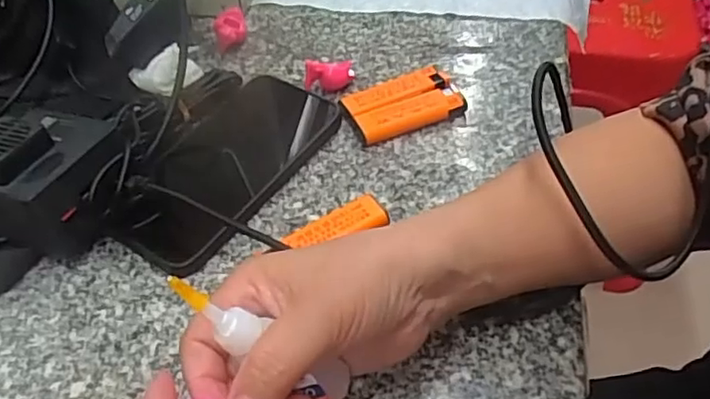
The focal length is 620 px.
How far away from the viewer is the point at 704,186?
328 millimetres

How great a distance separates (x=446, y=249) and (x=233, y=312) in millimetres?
96

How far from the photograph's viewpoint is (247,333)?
243 mm

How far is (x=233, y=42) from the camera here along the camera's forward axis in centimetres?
49.8

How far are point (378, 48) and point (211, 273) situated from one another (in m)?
0.240

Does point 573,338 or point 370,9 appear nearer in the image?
point 573,338

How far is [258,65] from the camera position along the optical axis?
0.488m

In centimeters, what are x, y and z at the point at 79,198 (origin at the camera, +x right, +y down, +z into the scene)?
(-15.7, -0.1, 35.4)

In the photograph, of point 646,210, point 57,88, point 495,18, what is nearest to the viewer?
point 646,210

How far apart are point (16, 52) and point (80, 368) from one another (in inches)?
10.59

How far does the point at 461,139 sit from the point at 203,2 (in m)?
0.254

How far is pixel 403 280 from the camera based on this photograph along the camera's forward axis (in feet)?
0.858

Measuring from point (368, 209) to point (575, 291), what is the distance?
12.6 cm

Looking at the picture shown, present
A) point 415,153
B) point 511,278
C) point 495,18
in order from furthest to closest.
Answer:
point 495,18, point 415,153, point 511,278

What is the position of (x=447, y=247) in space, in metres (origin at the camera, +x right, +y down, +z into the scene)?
(0.041, 0.021, 0.276)

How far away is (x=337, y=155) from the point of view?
16.64 inches

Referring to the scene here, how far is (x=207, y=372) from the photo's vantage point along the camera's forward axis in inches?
9.78

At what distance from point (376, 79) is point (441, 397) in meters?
0.255

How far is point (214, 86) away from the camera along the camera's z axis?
448mm

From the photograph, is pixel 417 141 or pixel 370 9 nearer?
pixel 417 141

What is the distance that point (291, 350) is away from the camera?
0.757 ft

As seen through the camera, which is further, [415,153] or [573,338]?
[415,153]

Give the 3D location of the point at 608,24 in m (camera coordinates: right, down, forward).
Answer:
(0.383, -0.264, 0.935)
